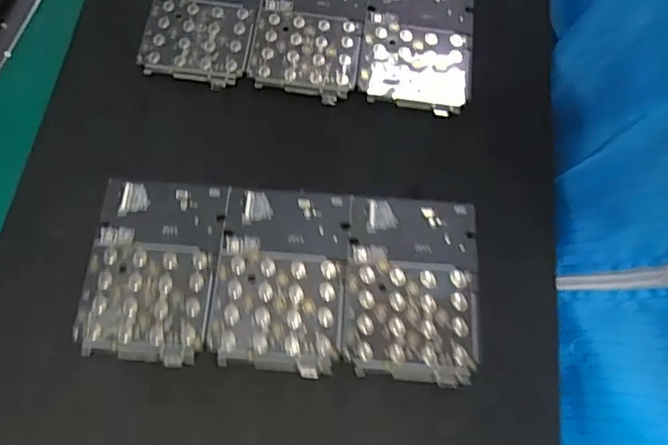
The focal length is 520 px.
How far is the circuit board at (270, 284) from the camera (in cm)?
22.3
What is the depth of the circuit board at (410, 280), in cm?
22.2
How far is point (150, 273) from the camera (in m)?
0.223
